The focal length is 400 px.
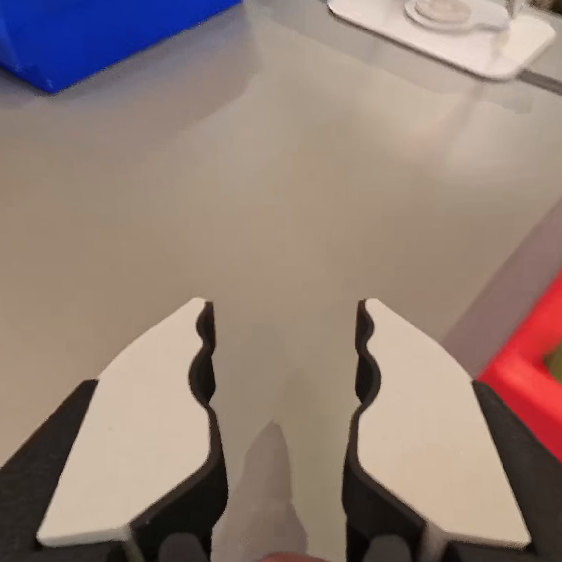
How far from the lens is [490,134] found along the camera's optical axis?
1.202 feet

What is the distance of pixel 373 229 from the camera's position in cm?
28.8

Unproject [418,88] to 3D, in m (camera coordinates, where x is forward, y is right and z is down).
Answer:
(0.409, 0.132, -0.180)

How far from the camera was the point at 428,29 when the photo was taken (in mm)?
479

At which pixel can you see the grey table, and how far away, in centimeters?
(174, 178), 31.4 centimeters

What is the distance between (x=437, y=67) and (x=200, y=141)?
265 mm

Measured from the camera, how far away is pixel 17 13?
0.318 metres

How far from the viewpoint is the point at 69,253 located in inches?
10.36

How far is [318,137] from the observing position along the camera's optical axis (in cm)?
35.2

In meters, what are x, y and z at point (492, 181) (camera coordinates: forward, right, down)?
(0.327, 0.168, -0.076)

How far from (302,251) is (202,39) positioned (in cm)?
30.1

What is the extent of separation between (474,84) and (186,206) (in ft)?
1.043

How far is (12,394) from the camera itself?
0.202m

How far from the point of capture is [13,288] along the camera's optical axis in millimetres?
244
